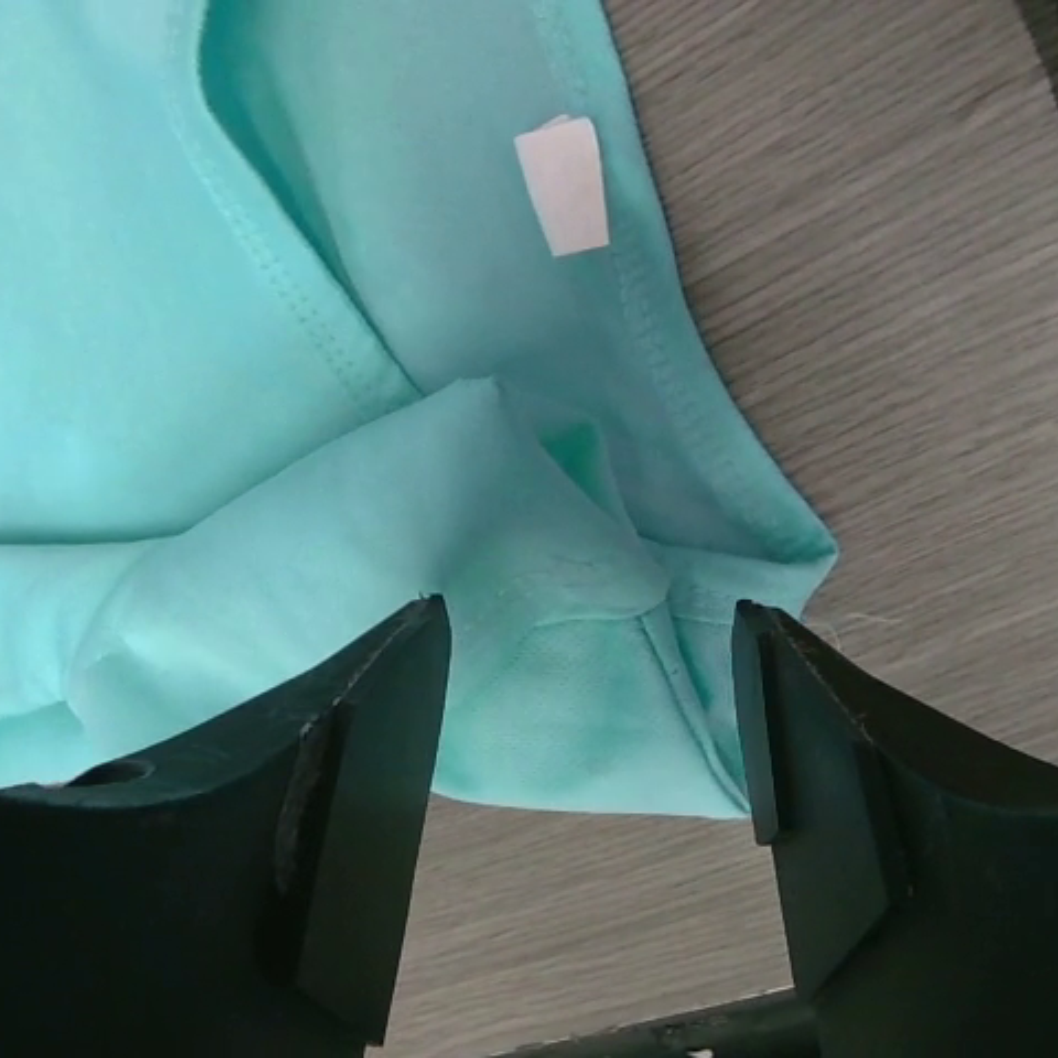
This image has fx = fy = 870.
(1) Tell me how long the small white label is, end to end.
A) 2.6 cm B) 5.7 cm
Solution: A)
(2) Tell me the width of the small white label in the real world.
Solution: 1.5 cm
(3) Give me the range from the camera to the small white label.
A) 35.9 cm B) 17.2 cm
Solution: B)
